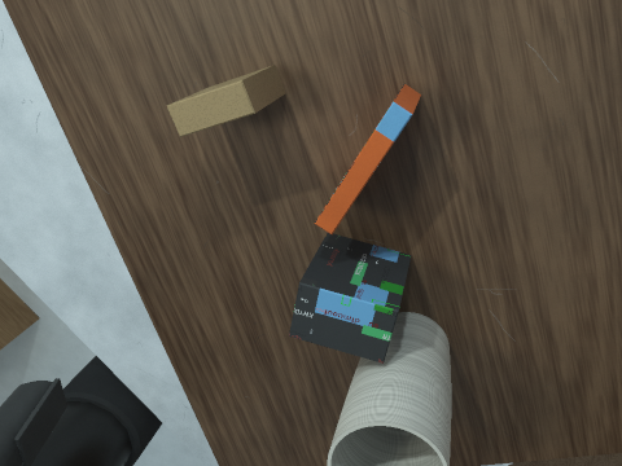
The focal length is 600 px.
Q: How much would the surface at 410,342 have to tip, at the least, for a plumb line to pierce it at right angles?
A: ~87°
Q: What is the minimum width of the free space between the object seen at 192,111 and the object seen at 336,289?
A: ~0.099 metres
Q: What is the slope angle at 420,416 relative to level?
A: ~90°
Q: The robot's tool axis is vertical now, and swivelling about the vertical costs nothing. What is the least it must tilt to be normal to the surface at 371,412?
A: ~90°
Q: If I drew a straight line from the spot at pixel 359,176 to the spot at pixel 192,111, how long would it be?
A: ~0.101 metres
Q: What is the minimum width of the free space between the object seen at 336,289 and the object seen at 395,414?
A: ~0.005 metres
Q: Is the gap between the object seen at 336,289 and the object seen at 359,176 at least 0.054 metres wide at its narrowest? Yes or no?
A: No
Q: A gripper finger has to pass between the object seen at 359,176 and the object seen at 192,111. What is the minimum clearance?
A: ~0.061 metres
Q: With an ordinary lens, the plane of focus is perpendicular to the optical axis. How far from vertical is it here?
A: ~62°
